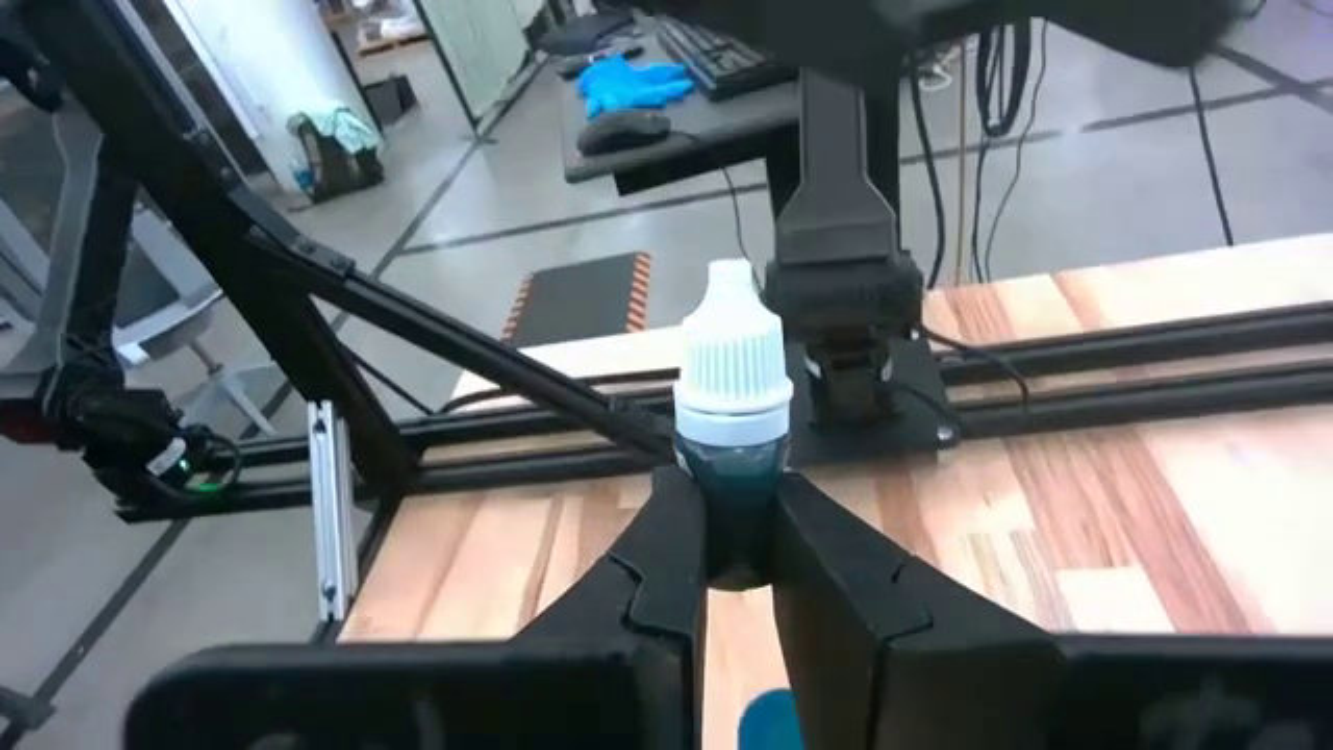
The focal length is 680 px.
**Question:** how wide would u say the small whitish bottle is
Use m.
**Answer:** about 0.016 metres

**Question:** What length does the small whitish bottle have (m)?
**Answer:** about 0.049 metres

